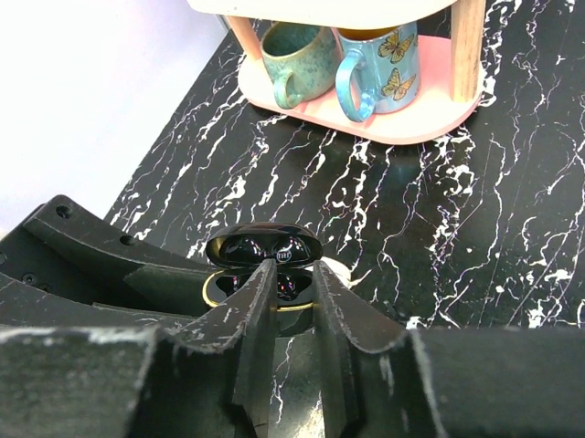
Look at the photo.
**Question:** What's the distance to the surface at [490, 14] from the camera position? Tell me briefly.
**Answer:** Its depth is about 51.5 centimetres.

**Question:** What's the z-distance of the surface at [228, 330] from the camera? Tell me briefly.
**Answer:** Around 7.8 centimetres.

**Question:** what depth is the surface at [6, 265] at
Tell me briefly.
**Answer:** About 15.4 centimetres from the camera.

